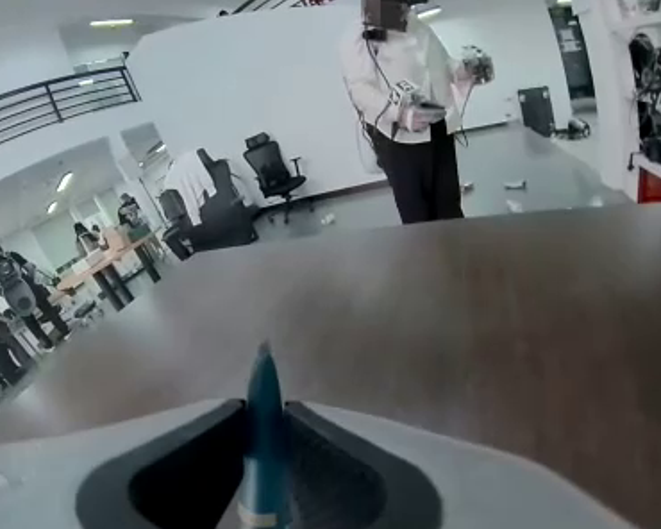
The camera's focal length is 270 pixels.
Is the distance from the camera to the slim teal bottle @ (261, 495) greater than the distance to pixel (429, 367)?
nope
How far would I have to move to get from pixel (392, 394) to the slim teal bottle @ (261, 495) in a straight line?
4.7in
Which object lies further away from the lens, pixel (504, 361) or pixel (154, 361)?
pixel (154, 361)
How far from the camera would you say pixel (274, 102) is?
119.9in
